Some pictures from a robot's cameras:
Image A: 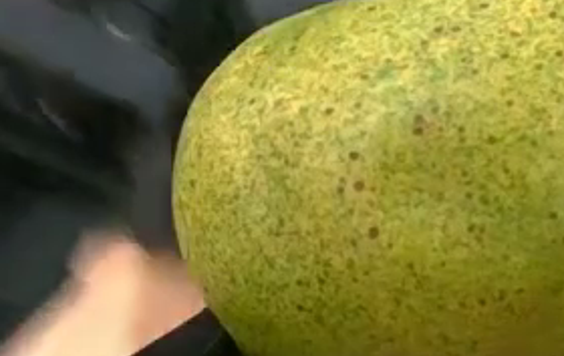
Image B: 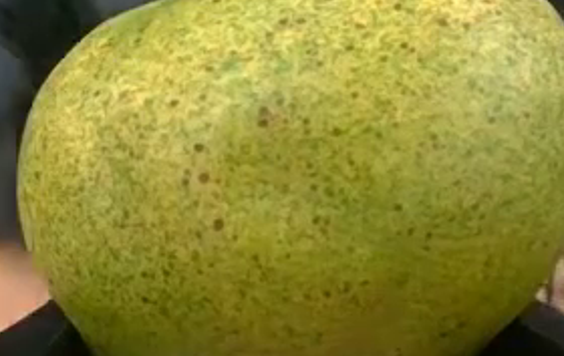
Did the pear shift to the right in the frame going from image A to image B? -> no
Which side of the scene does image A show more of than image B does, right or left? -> left
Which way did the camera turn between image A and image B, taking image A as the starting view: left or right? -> right
